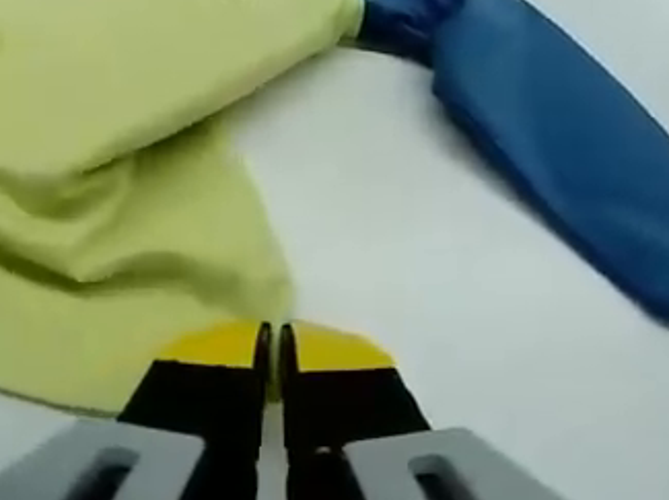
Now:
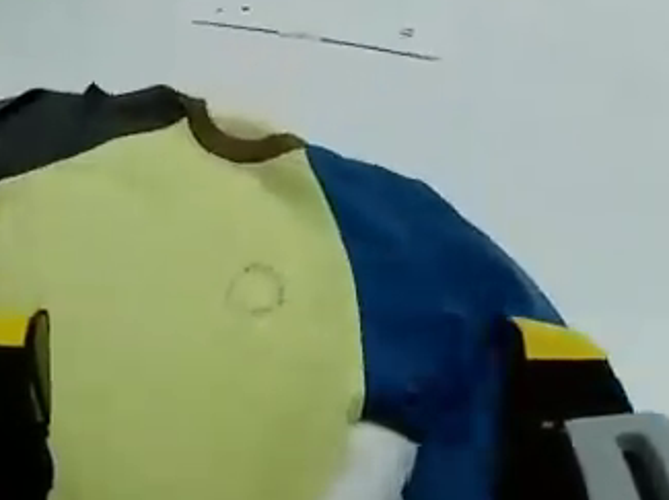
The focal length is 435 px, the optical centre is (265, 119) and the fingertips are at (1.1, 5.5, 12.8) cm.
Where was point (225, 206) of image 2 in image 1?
out of view
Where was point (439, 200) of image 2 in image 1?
out of view
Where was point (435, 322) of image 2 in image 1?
out of view
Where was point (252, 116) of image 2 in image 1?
out of view
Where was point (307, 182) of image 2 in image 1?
out of view
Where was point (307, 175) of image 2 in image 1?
out of view
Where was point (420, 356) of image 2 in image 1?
out of view
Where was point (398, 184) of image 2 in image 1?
out of view
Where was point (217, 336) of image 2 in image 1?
[206, 13]
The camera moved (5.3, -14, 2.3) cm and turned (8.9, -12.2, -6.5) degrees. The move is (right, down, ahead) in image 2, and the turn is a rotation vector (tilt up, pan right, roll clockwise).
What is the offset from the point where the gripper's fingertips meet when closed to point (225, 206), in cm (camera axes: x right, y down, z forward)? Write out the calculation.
Match in image 1: out of view, so can't triangulate
Depth by eye ≈ 28.8 cm
Right of the camera = (x - centre x) * depth / focal length = (225 - 265) * 28.8 / 435 = -2.6 cm
Down from the camera = (y - centre y) * depth / focal length = (206 - 119) * 28.8 / 435 = 5.8 cm
Offset = (right, down, depth) - fingertips = (-2.6, 5.8, 28.8) - (1.1, 5.5, 12.8) = (-3.7, 0.3, 16.0) cm
Between the fingers? no
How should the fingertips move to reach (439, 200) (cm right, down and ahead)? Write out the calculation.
Match in image 1: out of view, so can't triangulate
Depth by eye ≈ 25.5 cm
Right of the camera ≈ 10.9 cm
Down from the camera ≈ 5.1 cm
Offset = (right, down, depth) - fingertips = (10.9, 5.1, 25.5) - (1.1, 5.5, 12.8) = (9.8, -0.4, 12.7) cm
Between the fingers? no
